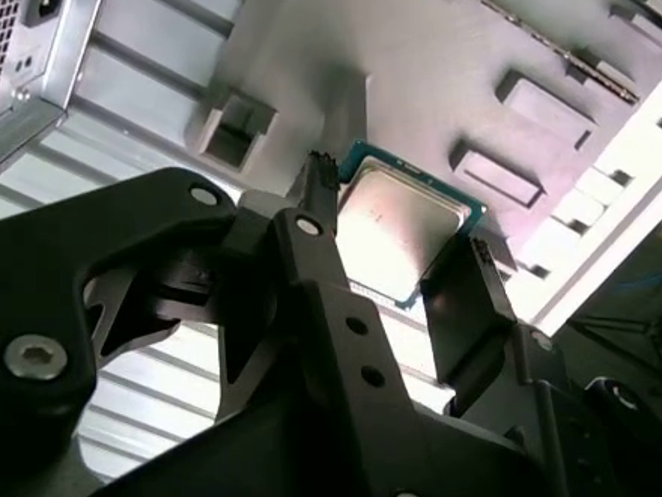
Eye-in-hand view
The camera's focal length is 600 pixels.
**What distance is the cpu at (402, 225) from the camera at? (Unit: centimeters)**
14.6 centimeters from the camera.

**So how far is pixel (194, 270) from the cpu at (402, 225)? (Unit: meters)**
The distance is about 0.059 meters.

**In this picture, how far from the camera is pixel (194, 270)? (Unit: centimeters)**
About 10.6 centimeters.

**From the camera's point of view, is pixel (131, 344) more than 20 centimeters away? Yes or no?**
no

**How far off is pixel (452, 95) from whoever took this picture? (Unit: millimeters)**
Depth: 334 millimeters.

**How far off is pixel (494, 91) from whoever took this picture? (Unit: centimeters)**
Somewhere near 33.2 centimeters.

